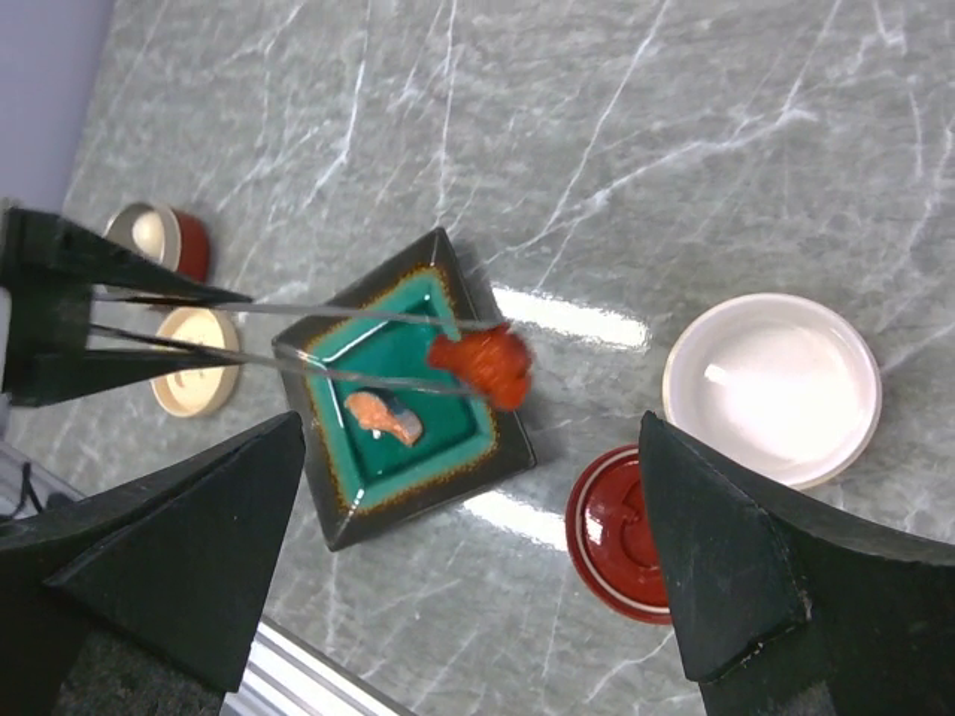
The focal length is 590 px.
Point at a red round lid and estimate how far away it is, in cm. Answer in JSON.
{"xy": [615, 558], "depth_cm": 40.5}
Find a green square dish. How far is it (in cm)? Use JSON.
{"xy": [369, 484], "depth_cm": 49.6}
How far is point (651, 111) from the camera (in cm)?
43.5
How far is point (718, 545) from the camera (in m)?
0.096
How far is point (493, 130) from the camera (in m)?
0.494
